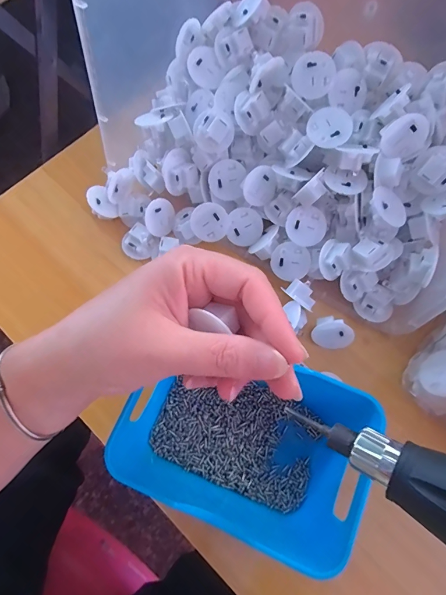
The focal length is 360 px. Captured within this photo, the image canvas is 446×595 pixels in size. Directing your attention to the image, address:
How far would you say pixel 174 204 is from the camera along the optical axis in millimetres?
327

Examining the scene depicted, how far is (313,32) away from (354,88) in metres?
0.058

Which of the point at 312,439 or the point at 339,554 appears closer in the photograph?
the point at 339,554

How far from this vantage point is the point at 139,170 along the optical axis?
0.320 m

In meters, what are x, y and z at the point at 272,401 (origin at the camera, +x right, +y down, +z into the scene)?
(0.039, 0.082, 0.282)

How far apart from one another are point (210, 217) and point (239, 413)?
162mm

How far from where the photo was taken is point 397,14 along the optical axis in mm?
484

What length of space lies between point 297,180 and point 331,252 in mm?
64

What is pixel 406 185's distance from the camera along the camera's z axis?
292 millimetres

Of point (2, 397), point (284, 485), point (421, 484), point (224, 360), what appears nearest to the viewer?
point (421, 484)

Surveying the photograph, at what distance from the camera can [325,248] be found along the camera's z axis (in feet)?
0.938

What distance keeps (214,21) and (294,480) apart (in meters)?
0.376

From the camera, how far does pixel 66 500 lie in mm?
369

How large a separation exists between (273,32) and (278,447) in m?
0.340

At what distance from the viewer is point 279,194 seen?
0.995 feet

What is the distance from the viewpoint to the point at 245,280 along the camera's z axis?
16.1 centimetres

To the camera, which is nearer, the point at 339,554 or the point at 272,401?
the point at 339,554

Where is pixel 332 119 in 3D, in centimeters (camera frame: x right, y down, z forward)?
(8.4, -13.7, 27.7)

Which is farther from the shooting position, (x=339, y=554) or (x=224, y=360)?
(x=339, y=554)

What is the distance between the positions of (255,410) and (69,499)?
0.240m

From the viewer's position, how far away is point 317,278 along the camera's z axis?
0.308m

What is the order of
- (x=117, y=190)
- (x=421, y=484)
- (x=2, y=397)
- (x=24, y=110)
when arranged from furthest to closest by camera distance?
(x=24, y=110) > (x=117, y=190) > (x=2, y=397) > (x=421, y=484)

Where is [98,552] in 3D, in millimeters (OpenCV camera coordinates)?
(-159, 324, 456)
